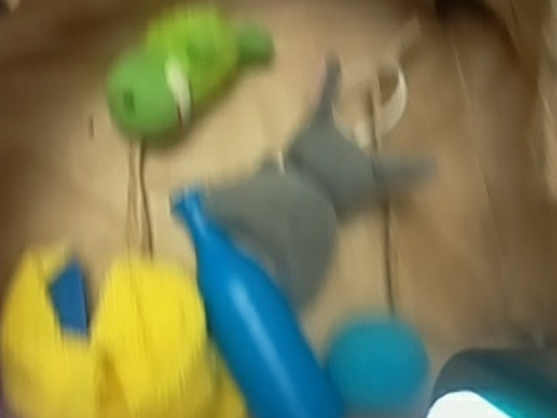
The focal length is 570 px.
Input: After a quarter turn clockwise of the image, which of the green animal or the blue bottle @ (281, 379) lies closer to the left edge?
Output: The blue bottle.
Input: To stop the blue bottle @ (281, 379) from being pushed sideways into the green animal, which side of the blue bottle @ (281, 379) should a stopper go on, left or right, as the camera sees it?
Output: Left.
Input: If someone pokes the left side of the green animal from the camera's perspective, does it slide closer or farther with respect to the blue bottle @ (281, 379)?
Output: Closer.
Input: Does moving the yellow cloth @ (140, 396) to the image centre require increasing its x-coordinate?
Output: Yes.
